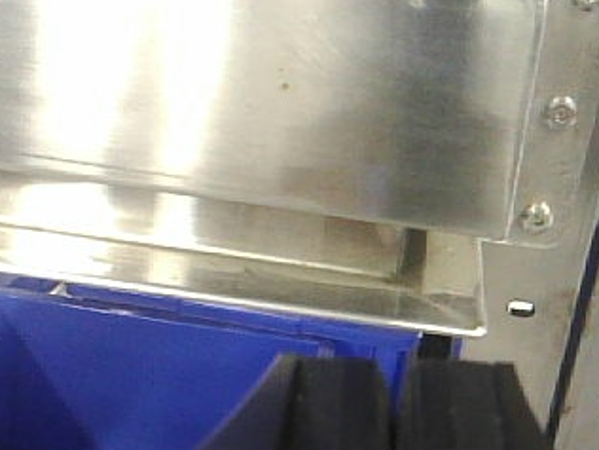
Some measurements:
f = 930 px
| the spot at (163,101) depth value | 0.26 meters |
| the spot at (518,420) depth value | 0.10 meters |
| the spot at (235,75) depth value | 0.25 meters |
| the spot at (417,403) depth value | 0.10 meters |
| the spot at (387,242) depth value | 0.28 meters |
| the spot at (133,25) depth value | 0.25 meters |
